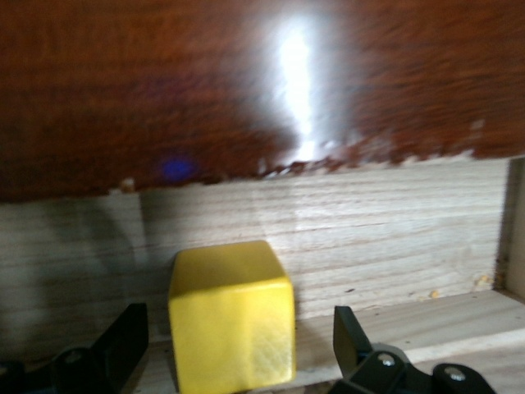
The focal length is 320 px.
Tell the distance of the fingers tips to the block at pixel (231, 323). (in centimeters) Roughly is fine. About 4 centimeters.
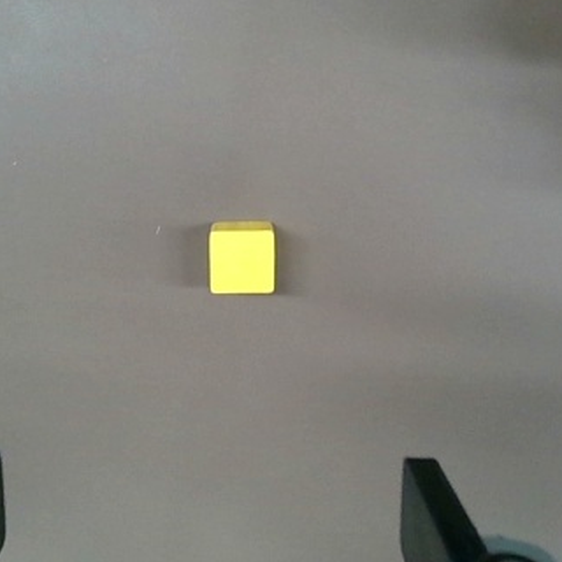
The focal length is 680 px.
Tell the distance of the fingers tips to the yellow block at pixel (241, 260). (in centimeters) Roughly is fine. About 36 centimeters.
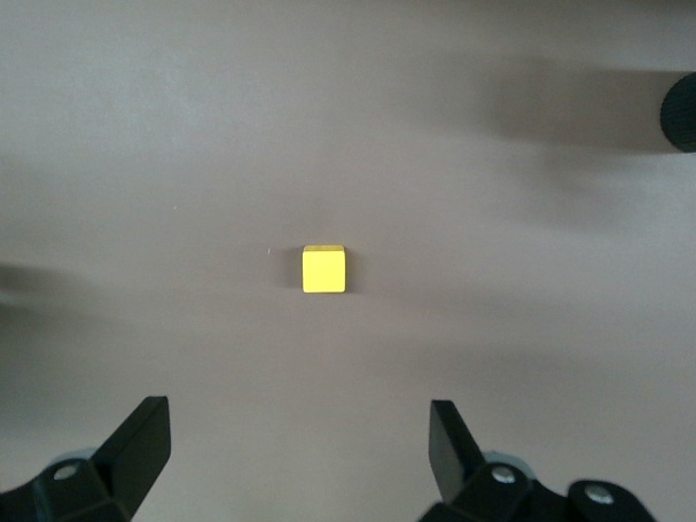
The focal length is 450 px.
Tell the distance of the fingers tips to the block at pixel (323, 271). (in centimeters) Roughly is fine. About 36 centimeters.
